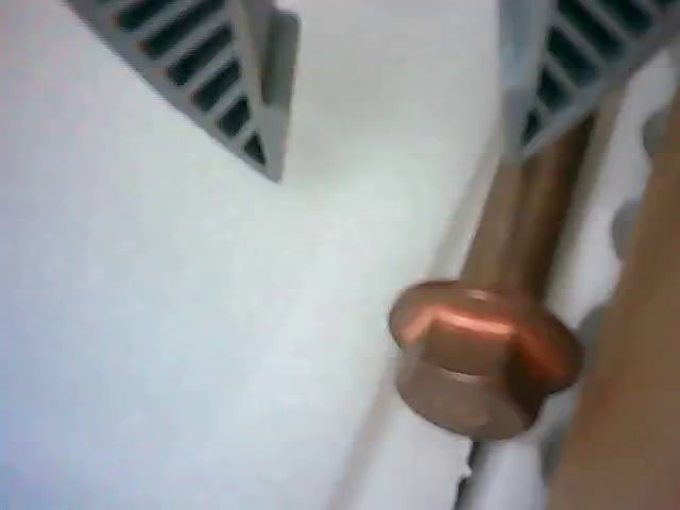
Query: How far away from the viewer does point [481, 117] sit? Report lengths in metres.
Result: 0.126 metres.
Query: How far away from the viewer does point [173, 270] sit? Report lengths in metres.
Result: 0.144 metres.
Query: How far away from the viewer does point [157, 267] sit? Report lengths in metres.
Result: 0.145 metres.
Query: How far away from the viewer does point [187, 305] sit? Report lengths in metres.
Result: 0.146 metres.
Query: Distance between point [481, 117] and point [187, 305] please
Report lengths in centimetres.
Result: 9.9 centimetres.
